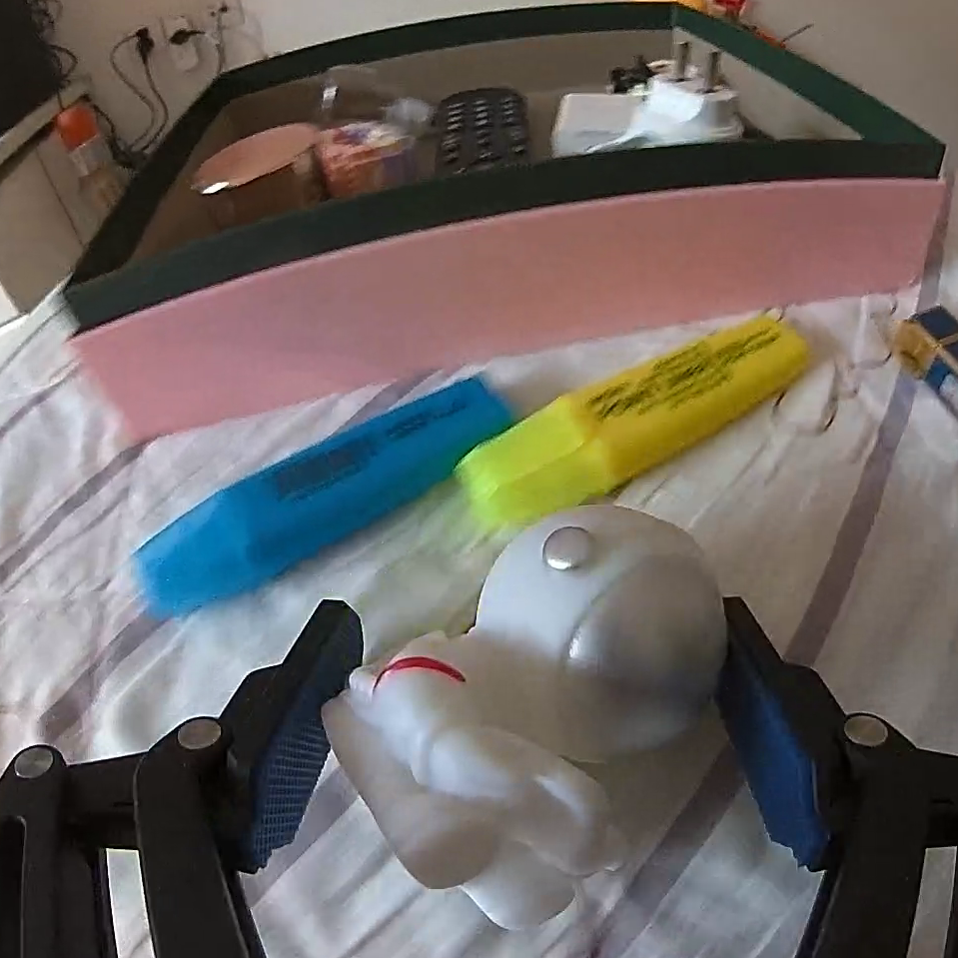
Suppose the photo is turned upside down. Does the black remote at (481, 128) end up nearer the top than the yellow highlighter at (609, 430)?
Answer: no
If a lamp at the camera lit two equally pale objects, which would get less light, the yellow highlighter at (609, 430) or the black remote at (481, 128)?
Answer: the black remote
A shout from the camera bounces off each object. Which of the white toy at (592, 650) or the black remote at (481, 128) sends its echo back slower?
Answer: the black remote
